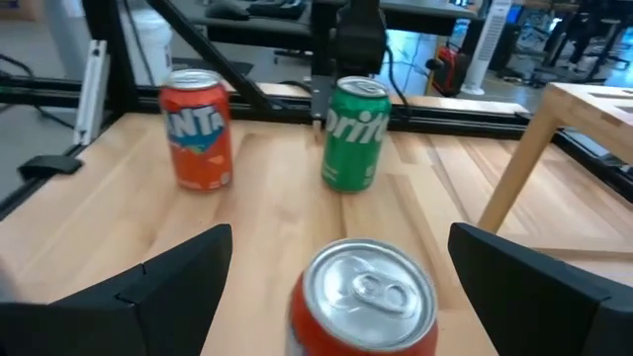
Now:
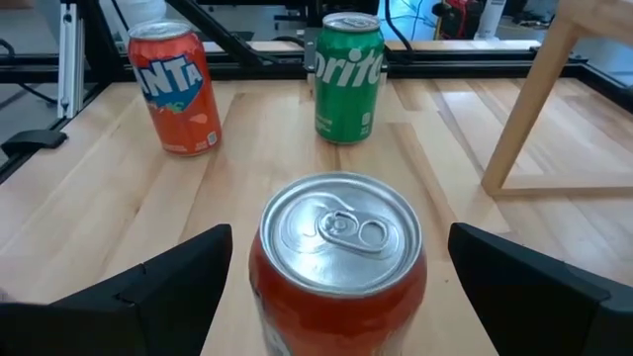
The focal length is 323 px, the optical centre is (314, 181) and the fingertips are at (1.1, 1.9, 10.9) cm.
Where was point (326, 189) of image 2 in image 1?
[356, 252]
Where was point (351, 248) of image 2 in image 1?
[377, 307]
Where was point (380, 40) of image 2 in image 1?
[387, 104]
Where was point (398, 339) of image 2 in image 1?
out of view
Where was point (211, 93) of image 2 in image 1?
[229, 137]
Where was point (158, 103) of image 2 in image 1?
[182, 144]
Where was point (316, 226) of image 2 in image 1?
[349, 286]
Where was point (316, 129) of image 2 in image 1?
[322, 175]
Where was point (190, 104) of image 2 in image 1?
[210, 146]
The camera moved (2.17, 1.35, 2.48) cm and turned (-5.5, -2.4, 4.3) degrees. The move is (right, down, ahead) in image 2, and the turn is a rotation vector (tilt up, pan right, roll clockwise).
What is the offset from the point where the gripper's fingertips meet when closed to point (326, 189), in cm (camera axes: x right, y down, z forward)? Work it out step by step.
Match in image 1: (356, 252)
Lens distortion: small
Without the rotation = (356, 252) rotated by (5.5, 2.4, -4.3) degrees = (373, 217)
Parallax in x = 373 - 326 = 47 px
Pixels from centre = 373 - 314 = 59 px
Depth = (focal length * move right - pixels from centre * move ahead) / parallax = (323 * 2.17 - 59 * 2.48) / 47 = (700.91 - 146.32) / 47 = 554.59 / 47 = 11.8 cm
Right of the camera = (x - centre x) * depth / focal length = (326 - 314) * 11.8 / 323 = 0.4 cm
Down from the camera = (y - centre y) * depth / focal length = (189 - 181) * 11.8 / 323 = 0.3 cm
Offset = (right, down, depth) - fingertips = (0.4, 0.3, 11.8) - (1.1, 1.9, 10.9) = (-0.7, -1.6, 0.9) cm
Between the fingers? maybe
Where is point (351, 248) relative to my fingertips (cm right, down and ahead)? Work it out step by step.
Match in image 1: (377, 307)
Lens distortion: small
Without the rotation = (377, 307) rotated by (5.5, 2.4, -4.3) degrees = (397, 268)
Parallax in x = 397 - 351 = 46 px
Pixels from centre = 397 - 314 = 83 px
Depth = (focal length * move right - pixels from centre * move ahead) / parallax = (323 * 2.17 - 83 * 2.48) / 46 = (700.91 - 205.84) / 46 = 495.07 / 46 = 10.8 cm
Right of the camera = (x - centre x) * depth / focal length = (351 - 314) * 10.8 / 323 = 1.2 cm
Down from the camera = (y - centre y) * depth / focal length = (248 - 181) * 10.8 / 323 = 2.2 cm
Offset = (right, down, depth) - fingertips = (1.2, 2.2, 10.8) - (1.1, 1.9, 10.9) = (0.1, 0.3, -0.1) cm
Between the fingers? yes
